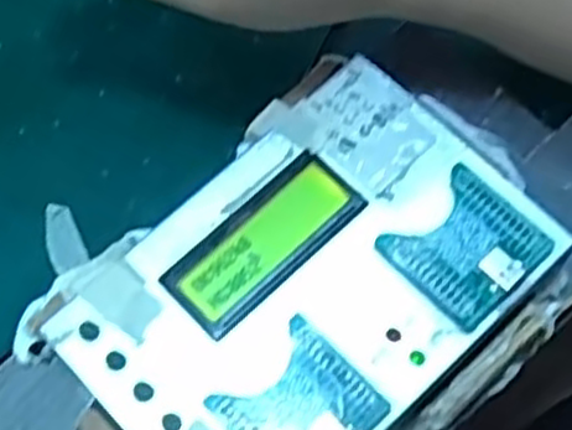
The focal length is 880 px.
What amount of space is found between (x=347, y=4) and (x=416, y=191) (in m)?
0.065

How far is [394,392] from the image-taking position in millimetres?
261

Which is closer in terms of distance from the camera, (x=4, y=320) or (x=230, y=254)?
(x=230, y=254)

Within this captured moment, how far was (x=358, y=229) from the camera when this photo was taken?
0.283 meters

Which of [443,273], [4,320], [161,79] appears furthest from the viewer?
[161,79]

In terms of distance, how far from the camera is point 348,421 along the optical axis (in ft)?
0.841

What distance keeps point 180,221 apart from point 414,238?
0.251 ft

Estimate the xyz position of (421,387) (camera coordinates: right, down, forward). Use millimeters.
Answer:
(41, 52, 262)

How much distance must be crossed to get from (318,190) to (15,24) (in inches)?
6.79

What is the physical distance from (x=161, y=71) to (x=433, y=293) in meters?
0.159

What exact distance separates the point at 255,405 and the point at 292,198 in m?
0.069

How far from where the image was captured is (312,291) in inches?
10.76

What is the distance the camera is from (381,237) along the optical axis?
279mm

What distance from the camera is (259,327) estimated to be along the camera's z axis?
0.271 meters

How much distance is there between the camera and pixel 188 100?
1.175ft

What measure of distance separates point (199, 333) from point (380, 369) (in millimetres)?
57

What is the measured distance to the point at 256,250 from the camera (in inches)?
11.10

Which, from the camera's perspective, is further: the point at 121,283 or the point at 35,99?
the point at 35,99

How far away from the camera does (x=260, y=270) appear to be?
0.279m

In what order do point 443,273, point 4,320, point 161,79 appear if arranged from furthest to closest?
point 161,79 → point 4,320 → point 443,273

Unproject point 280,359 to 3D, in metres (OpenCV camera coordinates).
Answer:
(-0.002, 0.044, 0.265)

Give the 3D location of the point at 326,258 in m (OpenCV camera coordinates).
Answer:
(0.013, 0.014, 0.279)

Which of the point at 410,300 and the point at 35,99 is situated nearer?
the point at 410,300
